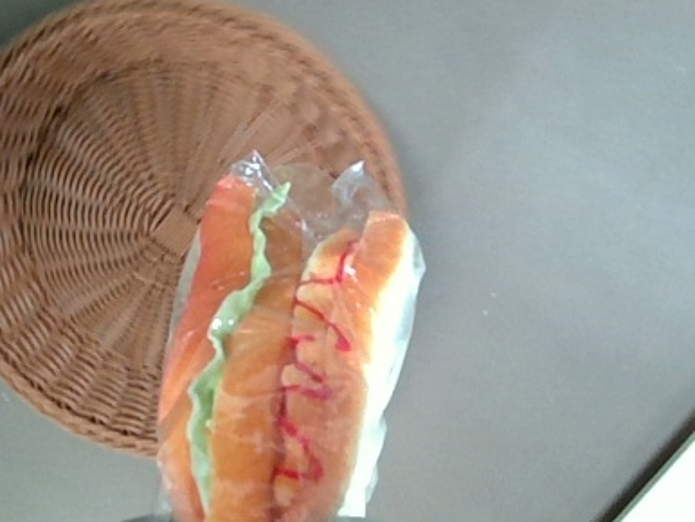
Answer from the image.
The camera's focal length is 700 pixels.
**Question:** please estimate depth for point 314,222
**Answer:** 16.8 centimetres

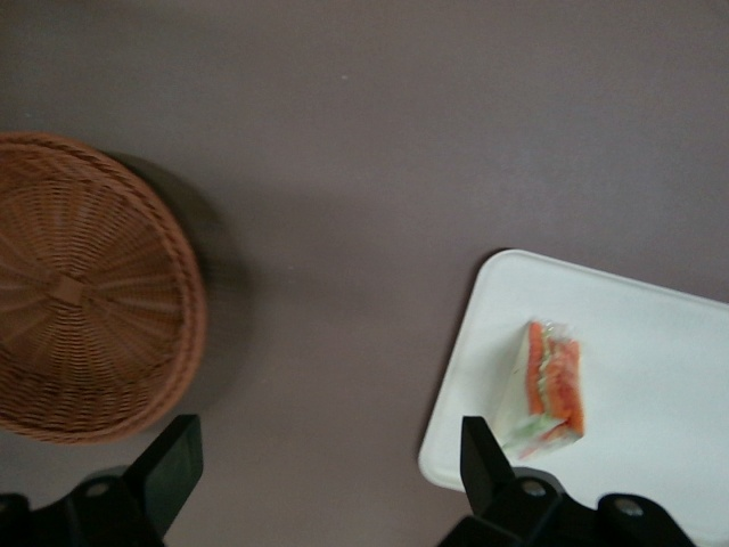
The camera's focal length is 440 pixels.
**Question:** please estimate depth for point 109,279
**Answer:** 43.2 centimetres

